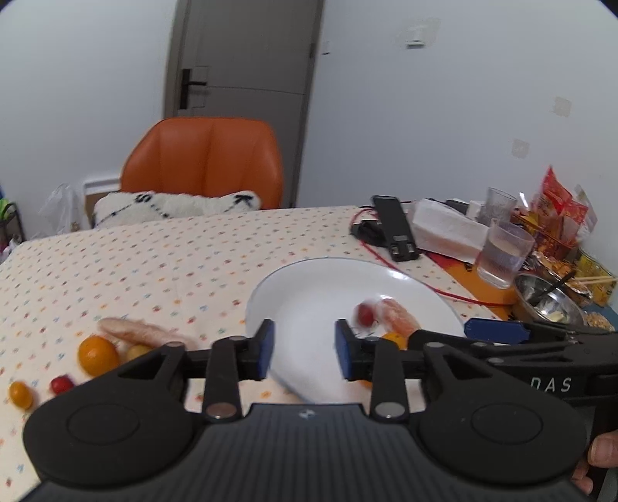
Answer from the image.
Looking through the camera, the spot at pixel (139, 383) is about 2.5 inches away.
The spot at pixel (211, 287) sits 12.4 inches from the camera.
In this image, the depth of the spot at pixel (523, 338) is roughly 6.5 inches.
